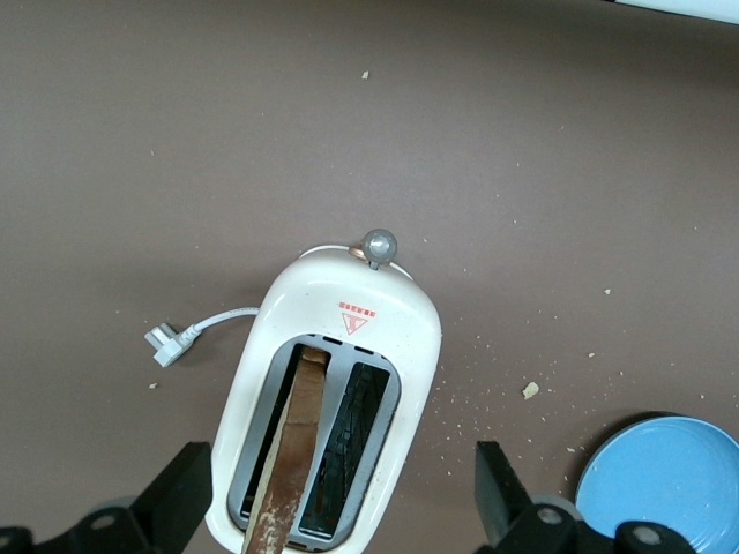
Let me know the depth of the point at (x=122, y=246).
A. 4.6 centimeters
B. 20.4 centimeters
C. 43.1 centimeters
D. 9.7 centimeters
C.
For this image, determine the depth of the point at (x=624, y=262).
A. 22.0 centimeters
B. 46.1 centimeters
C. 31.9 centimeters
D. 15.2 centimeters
B.
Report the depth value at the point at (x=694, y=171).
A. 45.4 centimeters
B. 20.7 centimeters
A.
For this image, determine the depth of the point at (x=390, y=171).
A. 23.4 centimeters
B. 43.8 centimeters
B.
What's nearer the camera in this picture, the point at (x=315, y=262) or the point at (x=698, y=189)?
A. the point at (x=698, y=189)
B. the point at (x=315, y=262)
B.
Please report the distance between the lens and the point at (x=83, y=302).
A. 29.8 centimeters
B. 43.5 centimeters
B.
